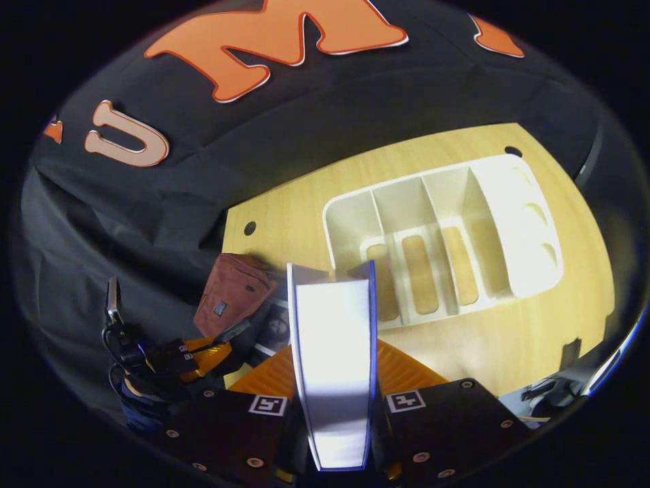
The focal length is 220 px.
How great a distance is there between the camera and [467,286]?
356mm

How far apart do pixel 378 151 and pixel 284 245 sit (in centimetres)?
41.7

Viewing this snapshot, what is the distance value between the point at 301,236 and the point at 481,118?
2.135ft

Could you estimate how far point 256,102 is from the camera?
31.8 cm

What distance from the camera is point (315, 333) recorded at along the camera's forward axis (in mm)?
82

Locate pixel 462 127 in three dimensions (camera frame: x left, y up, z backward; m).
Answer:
(-0.385, 0.377, -0.441)

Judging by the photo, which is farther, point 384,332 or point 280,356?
point 384,332

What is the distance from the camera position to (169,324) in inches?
27.14

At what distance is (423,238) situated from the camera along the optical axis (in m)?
0.427

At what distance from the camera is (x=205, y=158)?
1.541 ft

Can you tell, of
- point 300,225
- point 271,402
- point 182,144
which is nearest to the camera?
point 271,402

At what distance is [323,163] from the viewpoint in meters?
0.603

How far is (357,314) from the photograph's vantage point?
0.268 ft

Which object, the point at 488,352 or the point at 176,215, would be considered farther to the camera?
the point at 176,215

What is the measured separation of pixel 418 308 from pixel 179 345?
0.443 m

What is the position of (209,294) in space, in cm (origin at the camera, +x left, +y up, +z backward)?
(33.3, -16.2, -55.4)

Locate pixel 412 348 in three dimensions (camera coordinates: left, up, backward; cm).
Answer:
(-17.3, -23.3, -36.2)

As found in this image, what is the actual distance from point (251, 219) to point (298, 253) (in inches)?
10.45

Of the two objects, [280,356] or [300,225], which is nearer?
[280,356]

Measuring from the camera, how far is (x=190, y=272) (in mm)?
815

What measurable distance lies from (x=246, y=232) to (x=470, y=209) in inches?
25.91

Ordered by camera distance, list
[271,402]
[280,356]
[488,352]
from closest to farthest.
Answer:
1. [271,402]
2. [280,356]
3. [488,352]

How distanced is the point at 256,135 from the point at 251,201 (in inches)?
14.64
